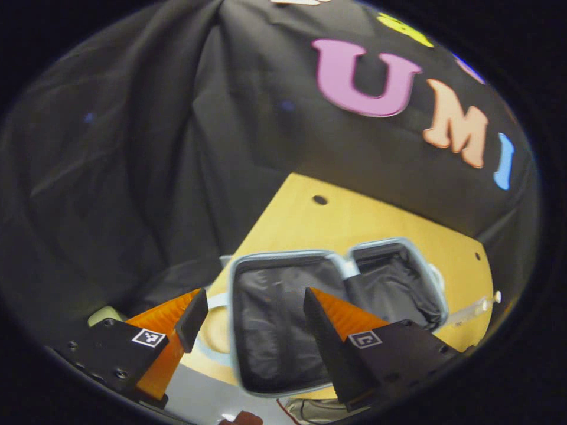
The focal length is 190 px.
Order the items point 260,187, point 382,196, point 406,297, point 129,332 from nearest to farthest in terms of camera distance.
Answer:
point 129,332
point 406,297
point 382,196
point 260,187

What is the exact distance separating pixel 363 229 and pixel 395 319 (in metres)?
0.309

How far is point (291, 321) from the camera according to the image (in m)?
0.251

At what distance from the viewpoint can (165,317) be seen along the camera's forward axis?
0.254ft

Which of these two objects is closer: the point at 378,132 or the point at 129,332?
the point at 129,332

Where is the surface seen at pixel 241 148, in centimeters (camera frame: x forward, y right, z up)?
(67.2, -15.3, 28.0)

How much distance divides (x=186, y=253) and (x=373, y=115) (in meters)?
1.021

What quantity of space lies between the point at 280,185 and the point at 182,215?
44.7 cm

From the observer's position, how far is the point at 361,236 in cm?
50.3

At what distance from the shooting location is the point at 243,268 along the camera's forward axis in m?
0.308

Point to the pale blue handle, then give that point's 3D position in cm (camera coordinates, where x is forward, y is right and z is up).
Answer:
(211, 347), at (20.8, -10.4, -24.3)

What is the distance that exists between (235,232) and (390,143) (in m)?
0.879

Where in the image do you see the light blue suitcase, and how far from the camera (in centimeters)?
(287,256), 33.3 centimeters

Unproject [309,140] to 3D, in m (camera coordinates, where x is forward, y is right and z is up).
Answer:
(0.593, 0.094, 0.273)

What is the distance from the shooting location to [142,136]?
0.427 metres

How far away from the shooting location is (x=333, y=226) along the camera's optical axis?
1.702 feet

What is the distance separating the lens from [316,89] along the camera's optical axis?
45.7cm

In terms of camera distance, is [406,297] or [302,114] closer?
[406,297]

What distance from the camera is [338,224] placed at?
533mm
